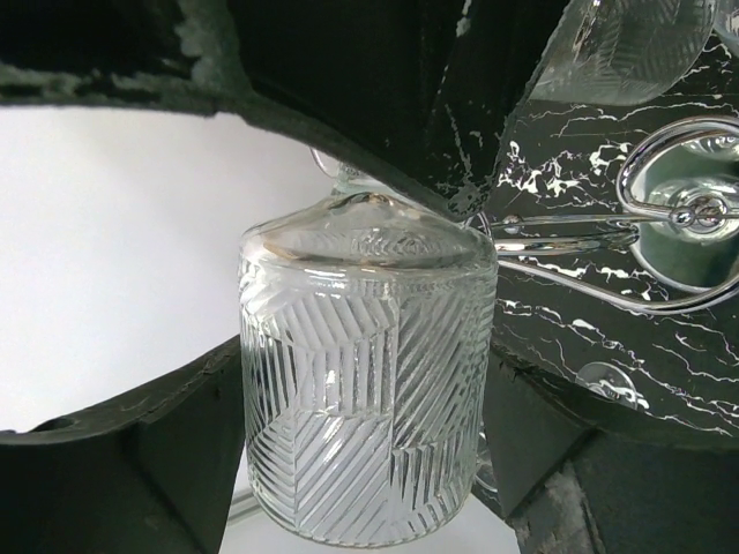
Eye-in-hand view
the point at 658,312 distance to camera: 444 millimetres
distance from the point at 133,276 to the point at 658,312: 578 millimetres
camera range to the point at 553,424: 84 millimetres
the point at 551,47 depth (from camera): 81 millimetres
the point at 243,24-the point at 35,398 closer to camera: the point at 243,24
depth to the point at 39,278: 482 millimetres
